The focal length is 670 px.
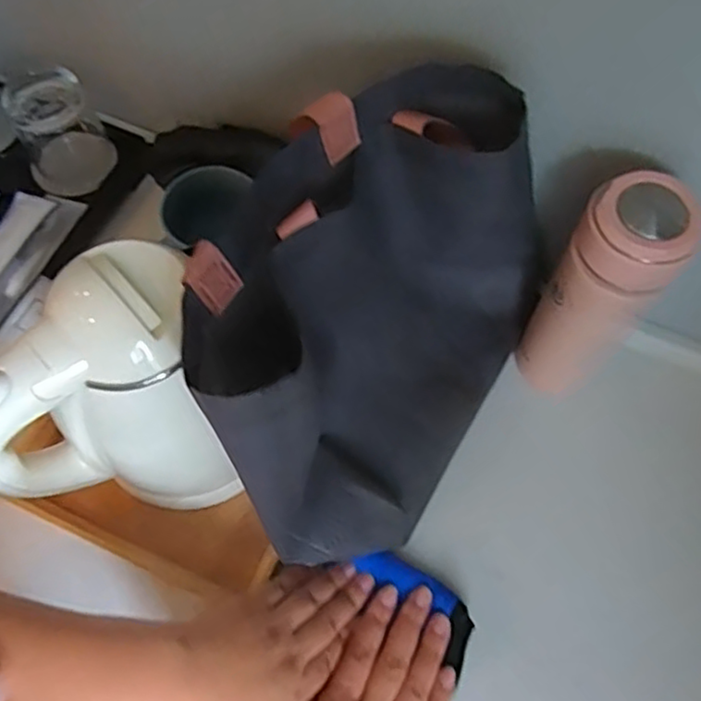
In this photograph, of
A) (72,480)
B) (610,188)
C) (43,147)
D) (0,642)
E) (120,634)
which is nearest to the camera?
(0,642)

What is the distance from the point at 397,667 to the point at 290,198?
31.7 cm

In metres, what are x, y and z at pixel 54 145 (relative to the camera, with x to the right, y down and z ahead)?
(-0.286, -0.198, 0.649)

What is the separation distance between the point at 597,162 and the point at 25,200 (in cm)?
49.6

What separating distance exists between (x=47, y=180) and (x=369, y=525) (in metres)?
0.449

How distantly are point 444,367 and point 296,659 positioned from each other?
0.788ft

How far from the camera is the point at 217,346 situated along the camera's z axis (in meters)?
0.363

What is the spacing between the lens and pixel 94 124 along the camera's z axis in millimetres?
648

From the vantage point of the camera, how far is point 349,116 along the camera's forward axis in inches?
15.06

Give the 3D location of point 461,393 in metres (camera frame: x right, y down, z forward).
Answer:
(0.089, 0.035, 0.539)

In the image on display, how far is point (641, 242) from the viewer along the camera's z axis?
0.388m

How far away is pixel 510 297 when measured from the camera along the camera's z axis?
55.6cm

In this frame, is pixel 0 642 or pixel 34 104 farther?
pixel 34 104

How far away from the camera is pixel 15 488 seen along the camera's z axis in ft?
1.362

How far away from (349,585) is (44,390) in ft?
0.833

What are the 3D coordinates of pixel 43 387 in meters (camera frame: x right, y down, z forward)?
(-0.165, 0.020, 0.361)

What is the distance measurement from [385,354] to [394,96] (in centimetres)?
19.1

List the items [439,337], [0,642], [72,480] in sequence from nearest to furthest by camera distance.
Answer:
[0,642]
[72,480]
[439,337]

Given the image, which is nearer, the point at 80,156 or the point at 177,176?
the point at 177,176

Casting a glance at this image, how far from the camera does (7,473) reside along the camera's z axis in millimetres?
395

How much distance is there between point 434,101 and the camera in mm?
405

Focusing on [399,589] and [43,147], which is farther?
[43,147]

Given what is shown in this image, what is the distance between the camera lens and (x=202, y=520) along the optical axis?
0.513m
